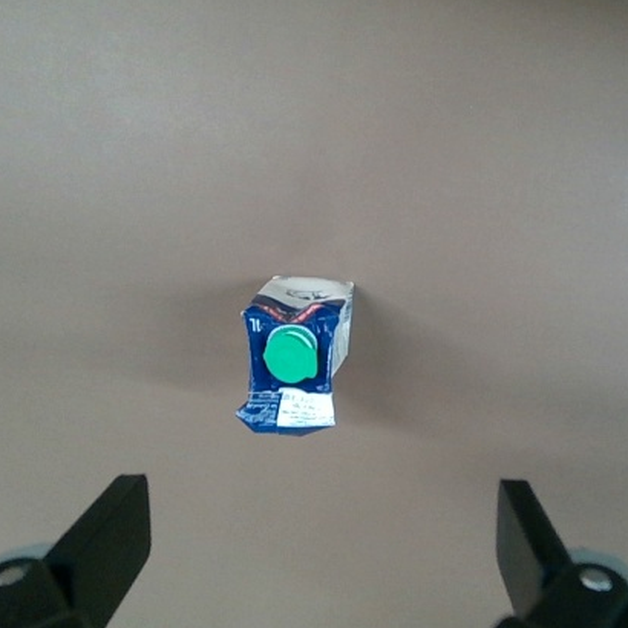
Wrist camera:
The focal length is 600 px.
How far off is the green cap @ column 291, row 345 from whoever took this picture?
1) 9.2 inches
2) 13.2 inches
3) 6.4 inches
Answer: 2
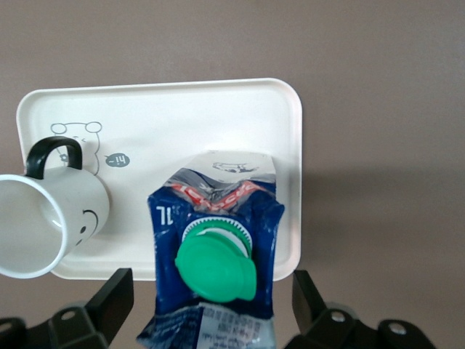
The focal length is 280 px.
How far off is the black handle @ column 42, row 148 from whoever took this picture?
1) 10.0 inches
2) 3.1 inches
3) 5.6 inches
Answer: 1
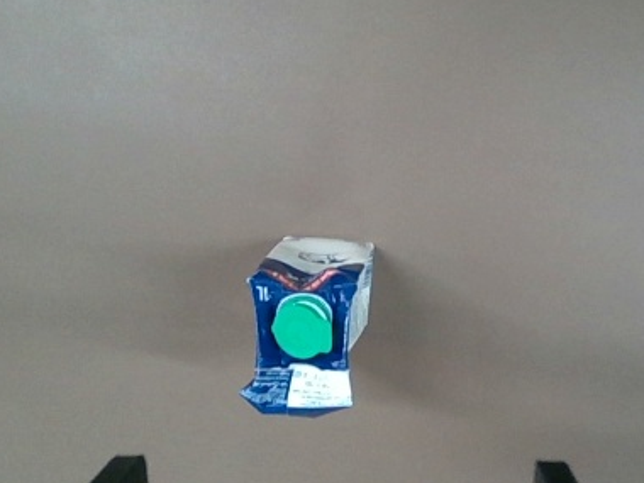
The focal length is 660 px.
How far off is the green cap @ column 302, row 327 from whoever took this picture?
1) 24.8 inches
2) 13.2 inches
Answer: 2
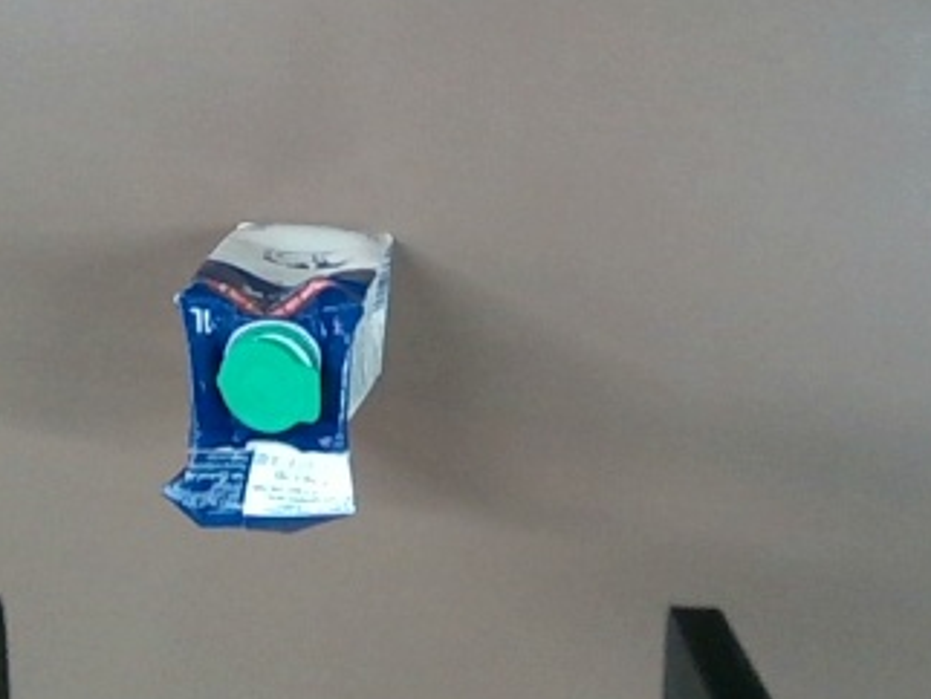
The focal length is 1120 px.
How far off is the green cap @ column 270, row 379 from whoever took this picture?
1) 22.8 inches
2) 13.2 inches
Answer: 2
